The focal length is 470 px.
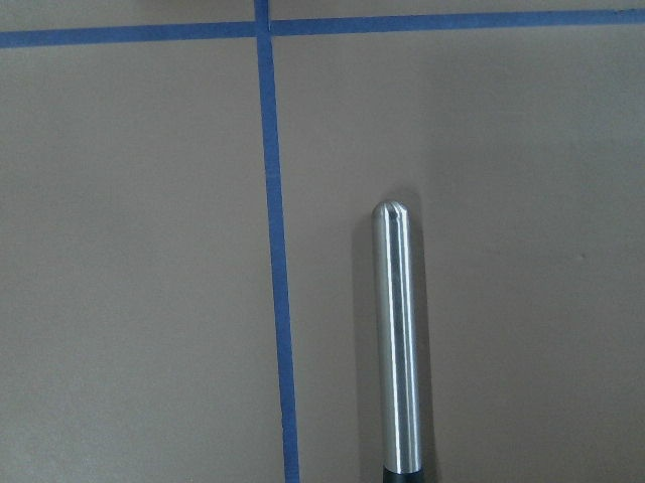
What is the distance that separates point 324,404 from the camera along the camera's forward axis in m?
0.312

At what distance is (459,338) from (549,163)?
132 millimetres

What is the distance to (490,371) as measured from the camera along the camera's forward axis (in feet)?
1.047

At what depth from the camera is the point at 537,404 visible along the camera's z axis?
1.058 feet

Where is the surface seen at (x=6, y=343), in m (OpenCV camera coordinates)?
(-0.203, 0.064, 0.299)

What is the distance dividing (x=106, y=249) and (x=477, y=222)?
24.2 centimetres

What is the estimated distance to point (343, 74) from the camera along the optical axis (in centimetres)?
30.1

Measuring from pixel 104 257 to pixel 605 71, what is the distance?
351 mm

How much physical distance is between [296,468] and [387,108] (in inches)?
9.71

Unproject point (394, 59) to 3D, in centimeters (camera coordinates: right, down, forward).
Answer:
(4.6, -11.9, 30.3)

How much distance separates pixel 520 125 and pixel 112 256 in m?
0.279

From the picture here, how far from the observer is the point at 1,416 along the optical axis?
0.989 feet

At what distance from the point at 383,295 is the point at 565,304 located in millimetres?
127

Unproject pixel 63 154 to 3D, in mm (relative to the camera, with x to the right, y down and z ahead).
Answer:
(-163, -57, 294)

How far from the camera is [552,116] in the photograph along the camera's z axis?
1.021 ft

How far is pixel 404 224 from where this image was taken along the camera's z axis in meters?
0.304

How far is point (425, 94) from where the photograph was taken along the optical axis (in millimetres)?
305

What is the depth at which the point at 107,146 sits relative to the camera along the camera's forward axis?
11.64 inches
